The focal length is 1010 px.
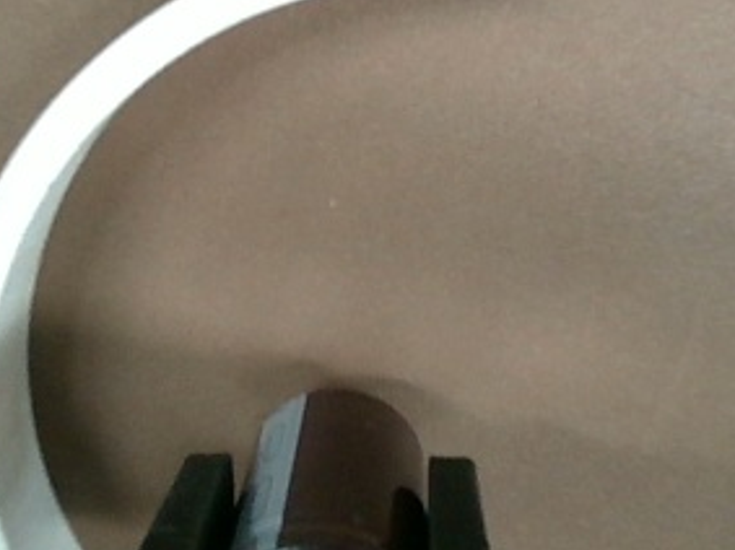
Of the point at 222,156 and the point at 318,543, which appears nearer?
the point at 318,543

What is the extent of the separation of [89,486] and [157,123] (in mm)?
67

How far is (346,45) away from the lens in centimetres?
16.7

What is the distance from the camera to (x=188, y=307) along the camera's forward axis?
177 mm

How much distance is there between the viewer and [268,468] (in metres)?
0.16

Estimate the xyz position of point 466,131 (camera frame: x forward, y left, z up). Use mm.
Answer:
(173, -17, 25)

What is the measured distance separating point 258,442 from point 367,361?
0.081ft

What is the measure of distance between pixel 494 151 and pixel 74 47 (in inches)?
2.88

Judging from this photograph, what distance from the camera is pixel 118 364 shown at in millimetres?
179

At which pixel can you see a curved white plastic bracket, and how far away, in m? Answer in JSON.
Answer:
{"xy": [55, 151], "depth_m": 0.147}

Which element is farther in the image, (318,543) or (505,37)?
(505,37)

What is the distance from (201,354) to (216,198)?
28mm

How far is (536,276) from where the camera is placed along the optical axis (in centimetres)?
18.0

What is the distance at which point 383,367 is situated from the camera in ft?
0.60

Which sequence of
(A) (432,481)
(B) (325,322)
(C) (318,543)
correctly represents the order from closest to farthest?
(C) (318,543) → (A) (432,481) → (B) (325,322)

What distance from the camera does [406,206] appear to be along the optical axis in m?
0.17

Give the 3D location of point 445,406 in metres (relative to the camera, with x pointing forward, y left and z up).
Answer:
(0.186, -0.014, -0.023)

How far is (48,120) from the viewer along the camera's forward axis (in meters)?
0.14
